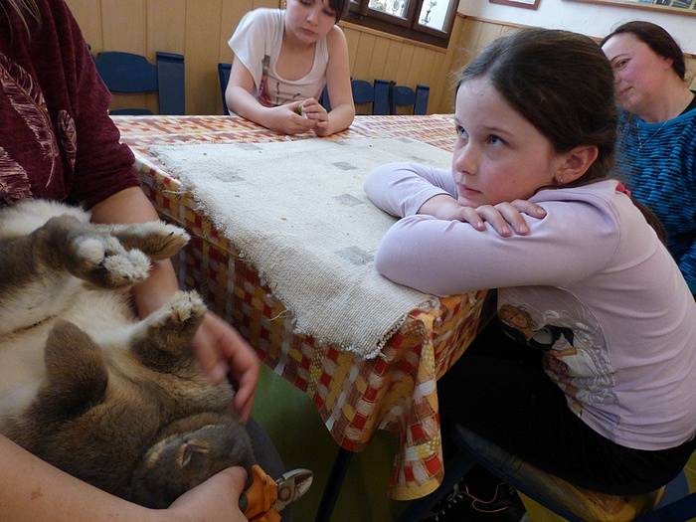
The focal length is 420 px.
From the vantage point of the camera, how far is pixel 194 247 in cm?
76

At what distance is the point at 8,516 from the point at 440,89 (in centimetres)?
451

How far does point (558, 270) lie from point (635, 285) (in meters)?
0.17

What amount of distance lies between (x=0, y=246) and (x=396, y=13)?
3509 millimetres

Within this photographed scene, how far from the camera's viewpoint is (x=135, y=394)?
54 cm

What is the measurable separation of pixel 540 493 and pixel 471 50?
13.0 feet

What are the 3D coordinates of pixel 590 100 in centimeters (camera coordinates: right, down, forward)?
(37, -25, 64)

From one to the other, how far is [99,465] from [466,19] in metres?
4.62

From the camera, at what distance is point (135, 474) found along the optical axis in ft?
1.56

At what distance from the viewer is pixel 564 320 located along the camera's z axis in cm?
68

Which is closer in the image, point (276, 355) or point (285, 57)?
point (276, 355)

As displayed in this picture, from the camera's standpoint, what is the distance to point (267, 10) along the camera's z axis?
1555 mm

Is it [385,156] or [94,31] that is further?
[94,31]

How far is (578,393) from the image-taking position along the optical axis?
2.50ft

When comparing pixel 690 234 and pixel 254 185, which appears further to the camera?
pixel 690 234

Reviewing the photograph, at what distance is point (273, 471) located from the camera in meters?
0.62

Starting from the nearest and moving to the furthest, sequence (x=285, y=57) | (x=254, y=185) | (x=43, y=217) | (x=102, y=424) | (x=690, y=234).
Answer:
(x=102, y=424) < (x=43, y=217) < (x=254, y=185) < (x=690, y=234) < (x=285, y=57)

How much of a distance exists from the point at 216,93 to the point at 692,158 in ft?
7.23

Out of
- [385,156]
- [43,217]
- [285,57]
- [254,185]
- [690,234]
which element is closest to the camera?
[43,217]

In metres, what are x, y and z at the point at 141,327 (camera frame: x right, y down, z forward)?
(-0.29, 0.09, 0.58)

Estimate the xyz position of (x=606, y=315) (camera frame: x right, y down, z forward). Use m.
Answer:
(0.41, 0.09, 0.66)

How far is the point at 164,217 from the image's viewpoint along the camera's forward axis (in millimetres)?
795

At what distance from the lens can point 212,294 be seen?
2.52ft
